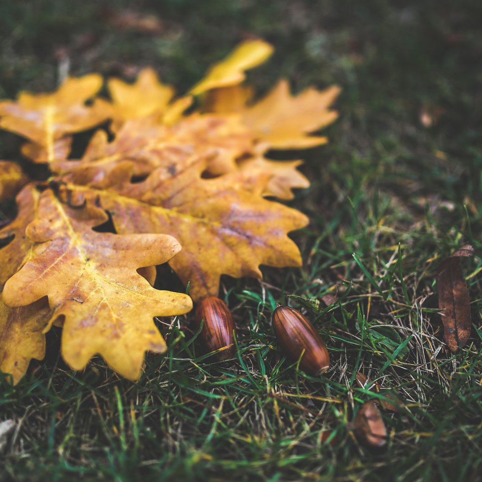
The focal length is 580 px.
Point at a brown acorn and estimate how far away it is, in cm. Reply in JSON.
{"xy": [300, 340], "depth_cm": 20.7}
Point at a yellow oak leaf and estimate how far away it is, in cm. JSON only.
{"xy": [204, 221], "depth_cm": 22.5}
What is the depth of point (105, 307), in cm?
20.0
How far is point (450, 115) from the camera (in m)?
0.302
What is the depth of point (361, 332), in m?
0.217
